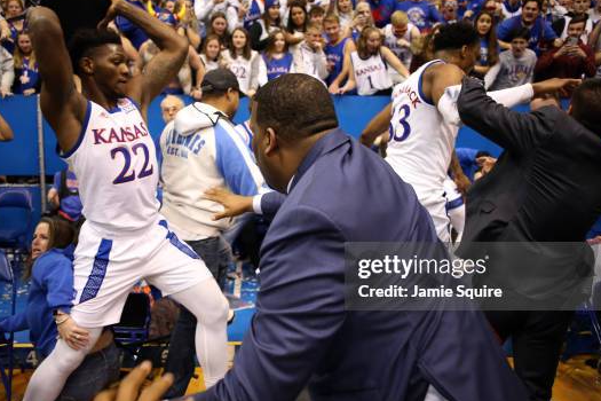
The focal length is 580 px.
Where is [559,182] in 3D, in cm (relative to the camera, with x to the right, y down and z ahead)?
(111, -8, 254)

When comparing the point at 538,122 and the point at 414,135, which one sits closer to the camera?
the point at 538,122

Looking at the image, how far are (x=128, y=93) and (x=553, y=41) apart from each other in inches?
293

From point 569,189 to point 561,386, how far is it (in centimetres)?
193

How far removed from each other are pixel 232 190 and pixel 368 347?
2.04 metres

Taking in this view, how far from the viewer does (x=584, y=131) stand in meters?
2.47

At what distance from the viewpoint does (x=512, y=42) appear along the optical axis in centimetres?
780

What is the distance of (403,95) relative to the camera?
11.4 feet

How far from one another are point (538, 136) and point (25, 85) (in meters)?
6.23

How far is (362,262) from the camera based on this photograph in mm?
1330

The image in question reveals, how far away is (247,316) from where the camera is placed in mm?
4855

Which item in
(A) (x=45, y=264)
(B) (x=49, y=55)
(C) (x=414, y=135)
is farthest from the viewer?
(C) (x=414, y=135)

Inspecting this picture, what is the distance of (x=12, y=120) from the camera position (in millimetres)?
6613

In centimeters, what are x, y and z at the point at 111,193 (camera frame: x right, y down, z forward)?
(-88, -3, 267)

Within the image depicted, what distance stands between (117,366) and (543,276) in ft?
6.90

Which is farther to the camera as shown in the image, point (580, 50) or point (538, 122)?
point (580, 50)

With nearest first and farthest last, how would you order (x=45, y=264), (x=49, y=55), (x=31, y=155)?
(x=49, y=55) → (x=45, y=264) → (x=31, y=155)

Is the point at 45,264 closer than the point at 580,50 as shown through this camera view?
Yes

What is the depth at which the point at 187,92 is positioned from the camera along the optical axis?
6.86 metres

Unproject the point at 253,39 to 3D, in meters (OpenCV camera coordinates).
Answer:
(-0.66, -2.25, 8.08)

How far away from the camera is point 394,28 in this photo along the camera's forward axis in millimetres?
7845

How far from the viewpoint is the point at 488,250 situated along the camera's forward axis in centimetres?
267

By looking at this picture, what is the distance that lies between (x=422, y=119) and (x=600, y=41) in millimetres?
6401
